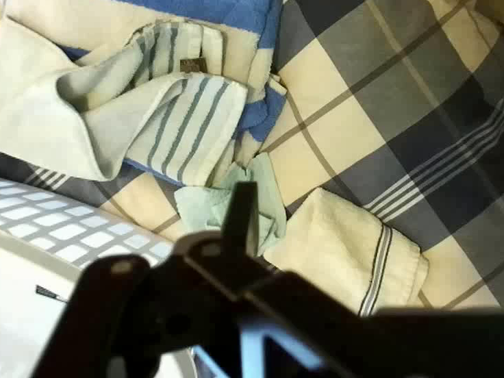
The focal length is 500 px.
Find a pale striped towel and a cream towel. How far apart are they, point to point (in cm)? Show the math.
Pale striped towel: at (36, 118), depth ≈ 62.6 cm
Cream towel: at (332, 244), depth ≈ 65.9 cm
Difference across the image ≈ 40.6 cm
Depth difference = 65.9 - 62.6 = 3.3 cm
Straight-line distance = √(difference across the image² + depth difference²) = √(40.6² + 3.3²) = 40.7 cm
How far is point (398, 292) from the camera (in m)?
0.66
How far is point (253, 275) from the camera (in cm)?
10.3
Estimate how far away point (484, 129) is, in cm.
66.0
